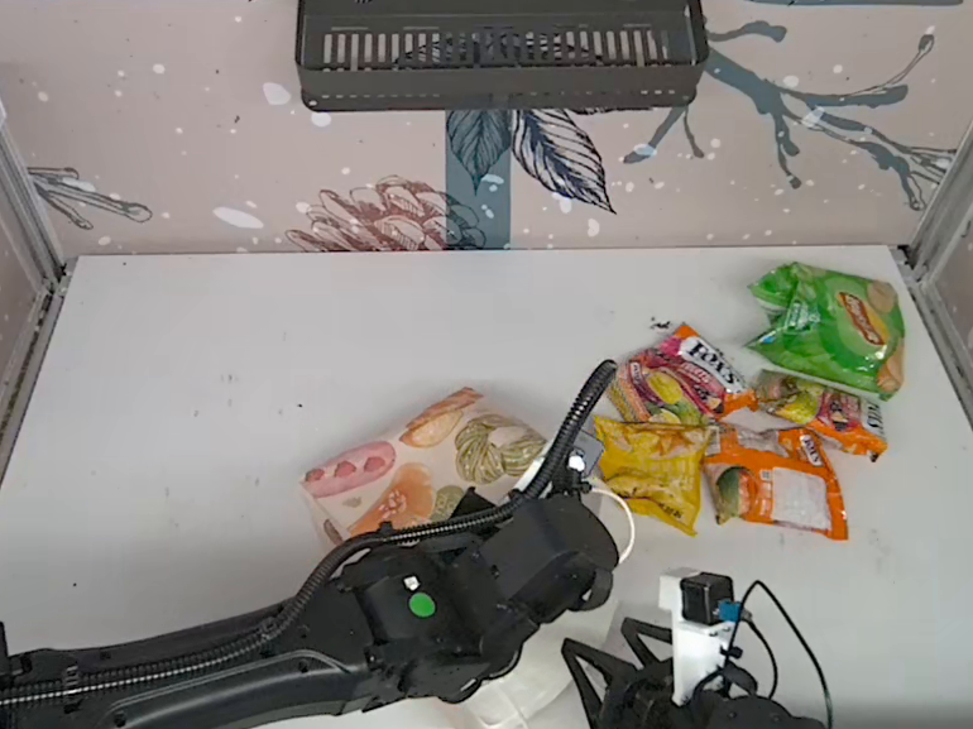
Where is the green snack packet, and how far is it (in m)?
(846, 326), 1.043 m
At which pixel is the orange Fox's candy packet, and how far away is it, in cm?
(785, 478), 97.4 cm
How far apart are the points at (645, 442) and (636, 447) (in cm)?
1.1
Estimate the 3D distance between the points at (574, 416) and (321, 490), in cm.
41.1
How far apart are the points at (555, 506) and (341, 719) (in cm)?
17.5
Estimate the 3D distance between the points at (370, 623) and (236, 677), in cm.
8.1
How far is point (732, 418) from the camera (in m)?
1.05
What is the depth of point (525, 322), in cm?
114.6
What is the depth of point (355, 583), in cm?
52.9
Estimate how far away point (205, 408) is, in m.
1.08
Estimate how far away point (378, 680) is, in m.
0.49
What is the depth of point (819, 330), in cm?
104.2
